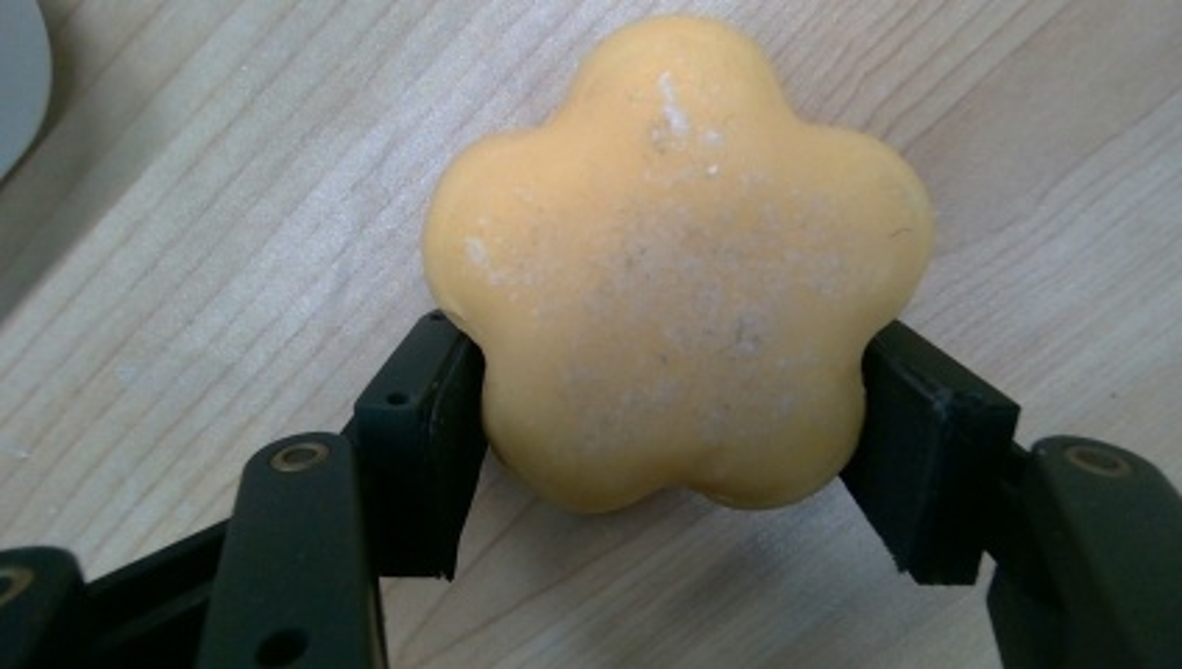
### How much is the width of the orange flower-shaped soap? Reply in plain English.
From the image, the width of the orange flower-shaped soap is estimated at 59 mm.

